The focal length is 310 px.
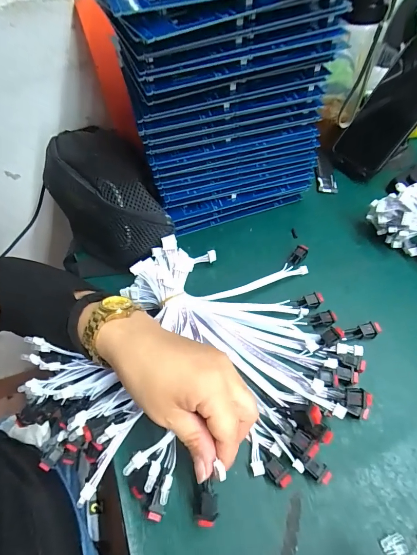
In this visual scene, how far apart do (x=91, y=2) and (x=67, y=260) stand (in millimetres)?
336

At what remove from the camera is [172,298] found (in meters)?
0.300

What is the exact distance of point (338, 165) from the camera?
43.9 centimetres

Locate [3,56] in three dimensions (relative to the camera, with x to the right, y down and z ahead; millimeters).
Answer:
(-269, -291, 407)

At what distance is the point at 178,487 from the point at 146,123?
31.2 centimetres

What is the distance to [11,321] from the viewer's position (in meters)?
0.349

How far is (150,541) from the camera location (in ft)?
0.735

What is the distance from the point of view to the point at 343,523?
224 millimetres

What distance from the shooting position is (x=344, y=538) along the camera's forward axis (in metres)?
0.220

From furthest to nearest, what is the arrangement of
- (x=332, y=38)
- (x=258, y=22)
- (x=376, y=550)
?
1. (x=332, y=38)
2. (x=258, y=22)
3. (x=376, y=550)

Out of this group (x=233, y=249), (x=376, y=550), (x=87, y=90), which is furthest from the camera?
(x=87, y=90)

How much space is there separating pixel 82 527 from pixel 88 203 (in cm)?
32.9

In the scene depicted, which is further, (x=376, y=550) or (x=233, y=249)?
(x=233, y=249)

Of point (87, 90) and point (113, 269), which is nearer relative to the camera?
point (113, 269)

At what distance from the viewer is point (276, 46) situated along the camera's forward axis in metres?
0.258

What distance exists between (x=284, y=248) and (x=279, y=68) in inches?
7.00

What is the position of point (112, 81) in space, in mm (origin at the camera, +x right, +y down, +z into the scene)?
(-175, -358, 564)

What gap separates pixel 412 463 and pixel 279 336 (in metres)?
0.140

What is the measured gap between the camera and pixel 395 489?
0.234 meters

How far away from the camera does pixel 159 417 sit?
21.7cm

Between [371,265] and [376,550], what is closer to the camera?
[376,550]

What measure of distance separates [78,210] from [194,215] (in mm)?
133

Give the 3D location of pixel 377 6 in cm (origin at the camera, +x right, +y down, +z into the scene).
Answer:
(18.3, -29.6, 33.7)
